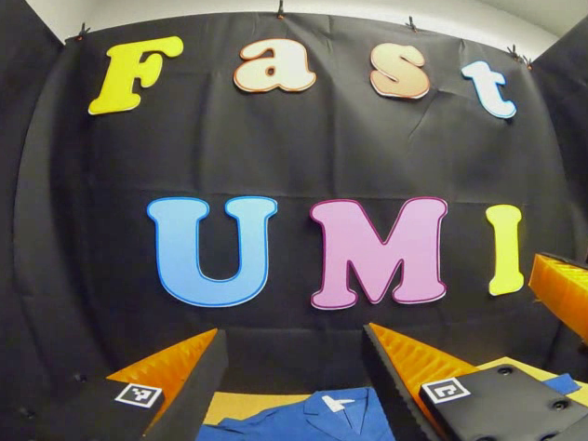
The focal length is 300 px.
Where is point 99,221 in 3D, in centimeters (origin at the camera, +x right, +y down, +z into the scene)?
(-52.2, 0.4, 67.8)

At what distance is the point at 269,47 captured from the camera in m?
0.75

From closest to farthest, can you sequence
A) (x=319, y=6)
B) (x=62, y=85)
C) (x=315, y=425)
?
1. (x=315, y=425)
2. (x=62, y=85)
3. (x=319, y=6)

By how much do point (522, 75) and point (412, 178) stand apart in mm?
845

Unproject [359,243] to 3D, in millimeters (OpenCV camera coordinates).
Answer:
(159, 62, 708)

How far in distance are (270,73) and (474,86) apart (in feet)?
2.28

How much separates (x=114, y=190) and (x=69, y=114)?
0.33 meters

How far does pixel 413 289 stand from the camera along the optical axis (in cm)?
69.9

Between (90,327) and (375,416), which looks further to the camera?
(90,327)

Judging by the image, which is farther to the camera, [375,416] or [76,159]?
[76,159]

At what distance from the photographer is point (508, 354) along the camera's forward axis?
707mm

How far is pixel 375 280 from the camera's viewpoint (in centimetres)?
70.3

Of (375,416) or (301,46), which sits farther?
(301,46)

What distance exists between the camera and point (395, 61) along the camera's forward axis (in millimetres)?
792

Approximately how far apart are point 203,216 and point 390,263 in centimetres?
47.7

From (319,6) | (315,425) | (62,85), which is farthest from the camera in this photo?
(319,6)

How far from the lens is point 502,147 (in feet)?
2.51

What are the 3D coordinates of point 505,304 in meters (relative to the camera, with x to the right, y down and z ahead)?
(0.648, 0.293, 0.709)

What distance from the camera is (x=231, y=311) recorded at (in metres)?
0.70

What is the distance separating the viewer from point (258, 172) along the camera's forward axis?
2.362 feet

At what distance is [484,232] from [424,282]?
0.25 metres

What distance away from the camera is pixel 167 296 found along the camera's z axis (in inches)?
27.25

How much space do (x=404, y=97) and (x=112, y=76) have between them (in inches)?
34.70
